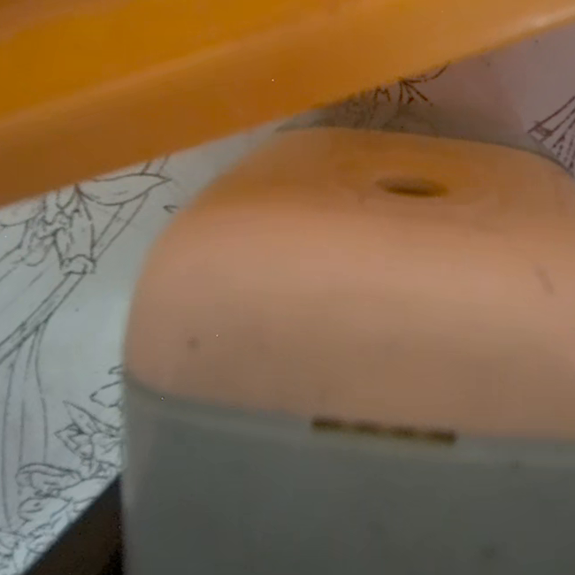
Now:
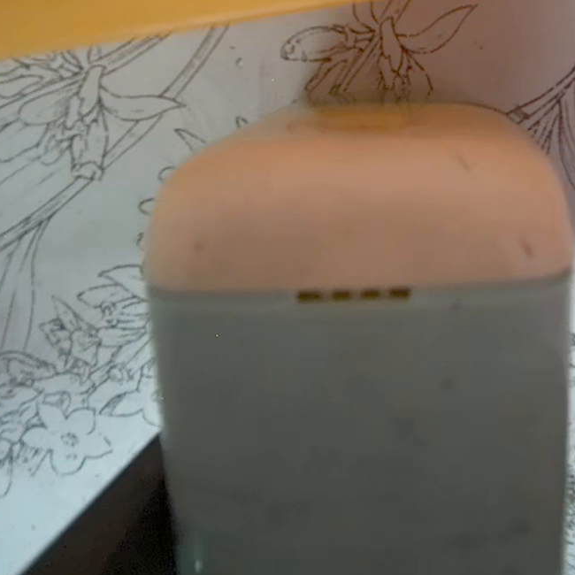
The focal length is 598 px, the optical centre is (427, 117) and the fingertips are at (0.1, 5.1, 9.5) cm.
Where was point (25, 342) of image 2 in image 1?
[44, 453]
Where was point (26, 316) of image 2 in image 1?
[39, 425]
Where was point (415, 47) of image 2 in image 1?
[414, 76]
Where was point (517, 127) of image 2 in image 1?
[544, 150]
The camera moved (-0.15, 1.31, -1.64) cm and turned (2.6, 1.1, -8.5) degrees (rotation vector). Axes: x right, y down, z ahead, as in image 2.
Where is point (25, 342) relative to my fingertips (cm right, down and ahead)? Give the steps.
Same point in image 1: (44, 453)
Lens distortion: small
With the camera's turn undone = (44, 453) rotated by (-2.6, -1.1, 8.5) degrees = (-32, 430)
Shift in y = 430 - 342 = 88 px
Pixels from centre = 430 - 117 = 313 px
Depth = (focal length · move down - pixels from centre · move ahead) / shift = (598 · 1.31 - 313 · (-1.64)) / 88 = (783.38 - (-513.32)) / 88 = 1296.7 / 88 = 14.7 cm
Right of the camera ≈ -9.9 cm
Down from the camera ≈ 5.2 cm
Offset = (right, down, depth) - fingertips = (-9.9, 5.2, 14.7) - (0.1, 5.1, 9.5) = (-10.0, 0.1, 5.2) cm
Between the fingers? no
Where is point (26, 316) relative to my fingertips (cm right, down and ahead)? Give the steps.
Same point in image 1: (39, 425)
Lens distortion: small
With the camera's turn undone = (39, 425) rotated by (-2.6, -1.1, 8.5) degrees = (-32, 400)
Shift in y = 400 - 316 = 84 px
Pixels from centre = 400 - 117 = 283 px
Depth = (focal length · move down - pixels from centre · move ahead) / shift = (598 · 1.31 - 283 · (-1.64)) / 84 = (783.38 - (-464.12)) / 84 = 1247.5 / 84 = 14.9 cm
Right of the camera ≈ -10.0 cm
Down from the camera ≈ 4.6 cm
Offset = (right, down, depth) - fingertips = (-10.0, 4.6, 14.9) - (0.1, 5.1, 9.5) = (-10.1, -0.5, 5.4) cm
Between the fingers? no
